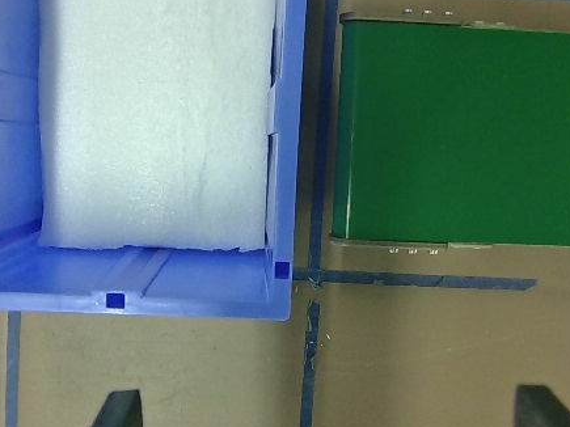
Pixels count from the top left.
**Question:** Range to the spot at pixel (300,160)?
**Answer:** approx. 48.8 centimeters

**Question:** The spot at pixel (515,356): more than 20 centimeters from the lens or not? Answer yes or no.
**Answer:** yes

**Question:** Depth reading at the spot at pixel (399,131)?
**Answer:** approx. 41.6 centimeters

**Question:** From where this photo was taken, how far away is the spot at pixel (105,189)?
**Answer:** approx. 44.5 centimeters

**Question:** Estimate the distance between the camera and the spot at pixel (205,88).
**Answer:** approx. 44.2 centimeters

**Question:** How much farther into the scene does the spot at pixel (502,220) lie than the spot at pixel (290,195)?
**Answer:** approx. 7.4 centimeters

